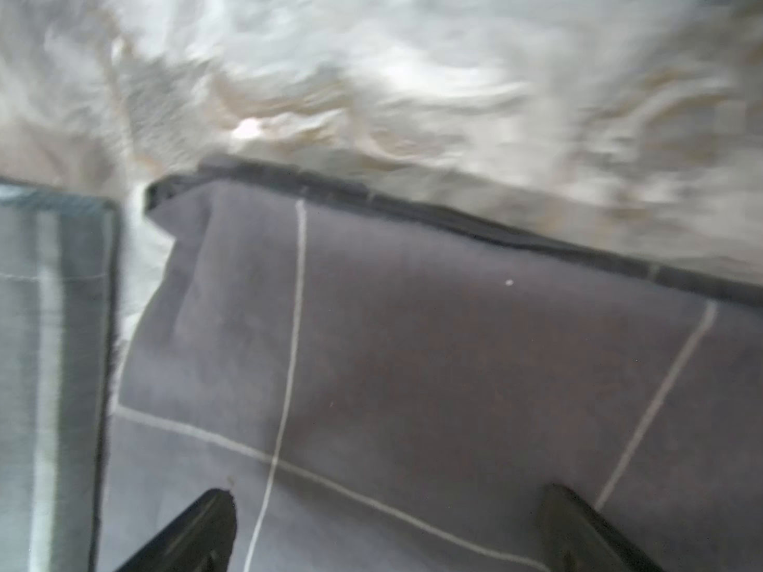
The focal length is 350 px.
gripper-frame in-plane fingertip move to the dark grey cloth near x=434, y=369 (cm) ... 1.0 right / 2.7 up
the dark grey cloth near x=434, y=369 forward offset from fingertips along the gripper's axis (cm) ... 2.2
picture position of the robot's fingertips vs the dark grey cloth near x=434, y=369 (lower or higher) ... lower
